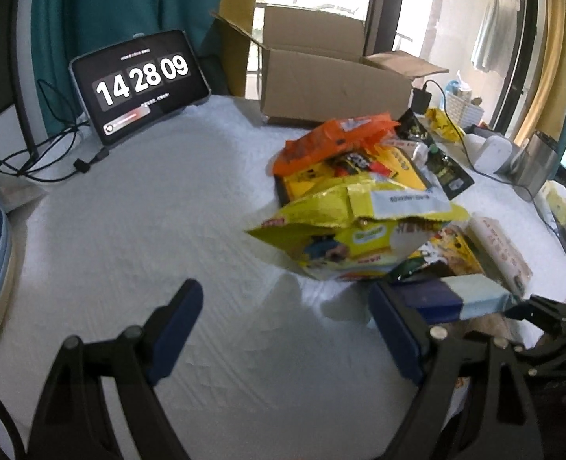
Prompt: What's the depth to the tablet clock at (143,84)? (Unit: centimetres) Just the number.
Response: 30.9

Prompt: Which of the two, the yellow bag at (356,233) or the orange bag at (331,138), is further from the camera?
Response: orange bag

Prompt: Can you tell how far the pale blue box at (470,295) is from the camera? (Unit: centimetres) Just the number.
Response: 13.0

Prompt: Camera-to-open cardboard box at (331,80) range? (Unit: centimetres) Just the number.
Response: 32.1

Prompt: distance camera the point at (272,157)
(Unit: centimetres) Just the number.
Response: 30.7

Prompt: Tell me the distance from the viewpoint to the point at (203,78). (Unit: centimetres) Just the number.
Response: 40.3

